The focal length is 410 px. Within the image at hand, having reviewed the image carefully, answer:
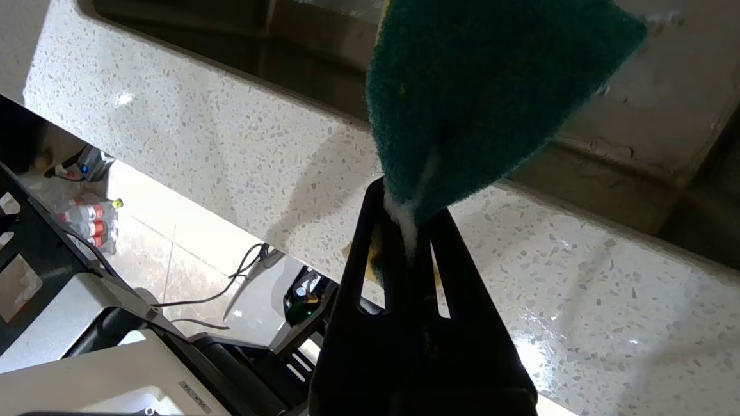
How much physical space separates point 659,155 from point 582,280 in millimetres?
226

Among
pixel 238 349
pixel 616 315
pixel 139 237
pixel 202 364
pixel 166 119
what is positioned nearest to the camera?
pixel 616 315

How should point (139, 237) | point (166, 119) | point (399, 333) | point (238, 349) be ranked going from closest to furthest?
1. point (399, 333)
2. point (166, 119)
3. point (238, 349)
4. point (139, 237)

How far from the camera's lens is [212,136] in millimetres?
287

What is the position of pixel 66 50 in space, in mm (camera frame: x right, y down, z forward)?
(-256, -132, 340)

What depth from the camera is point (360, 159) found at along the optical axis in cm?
24.3

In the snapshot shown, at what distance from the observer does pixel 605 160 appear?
1.239 feet

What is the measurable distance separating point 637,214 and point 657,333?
0.20 meters

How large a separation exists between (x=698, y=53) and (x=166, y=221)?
1.59 metres

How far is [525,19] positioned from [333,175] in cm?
17.5

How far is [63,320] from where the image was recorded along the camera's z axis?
1.345 feet

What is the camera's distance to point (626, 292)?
0.658 feet

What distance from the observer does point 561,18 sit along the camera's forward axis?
87 millimetres

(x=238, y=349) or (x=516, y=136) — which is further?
(x=238, y=349)

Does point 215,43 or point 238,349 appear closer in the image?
point 215,43

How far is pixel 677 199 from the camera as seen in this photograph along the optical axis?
0.35m

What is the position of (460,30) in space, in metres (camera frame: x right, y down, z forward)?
(0.019, -0.038, 0.088)

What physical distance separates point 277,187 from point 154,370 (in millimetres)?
230

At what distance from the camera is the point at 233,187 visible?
0.29 metres

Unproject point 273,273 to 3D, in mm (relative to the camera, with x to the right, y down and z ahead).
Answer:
(-274, 184, 1161)

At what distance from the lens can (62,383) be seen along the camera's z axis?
0.28 meters

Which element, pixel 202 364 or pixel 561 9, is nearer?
pixel 561 9

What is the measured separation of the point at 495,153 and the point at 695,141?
1.160 ft
